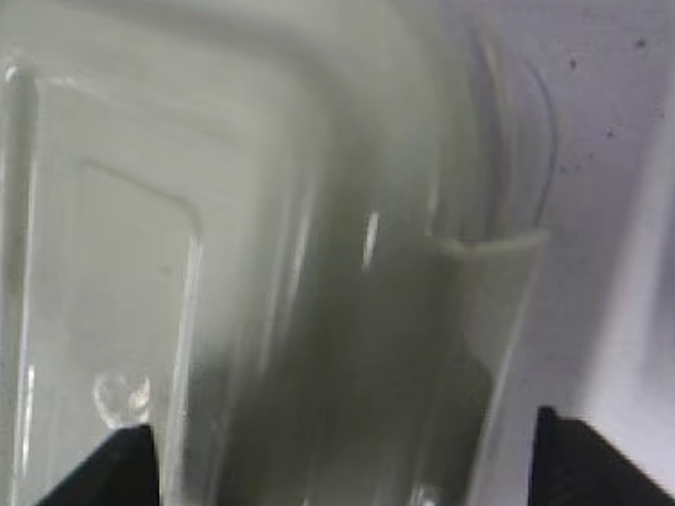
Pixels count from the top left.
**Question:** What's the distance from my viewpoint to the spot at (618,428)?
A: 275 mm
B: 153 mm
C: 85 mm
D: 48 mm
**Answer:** B

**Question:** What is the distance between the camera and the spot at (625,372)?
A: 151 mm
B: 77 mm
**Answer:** A

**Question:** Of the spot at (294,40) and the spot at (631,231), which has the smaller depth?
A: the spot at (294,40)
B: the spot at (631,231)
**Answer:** A

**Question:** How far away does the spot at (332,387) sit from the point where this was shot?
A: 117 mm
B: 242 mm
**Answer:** A

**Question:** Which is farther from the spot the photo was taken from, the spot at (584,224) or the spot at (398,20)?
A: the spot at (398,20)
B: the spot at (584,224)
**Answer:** B

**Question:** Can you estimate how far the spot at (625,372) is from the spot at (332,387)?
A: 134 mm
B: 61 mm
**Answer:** B

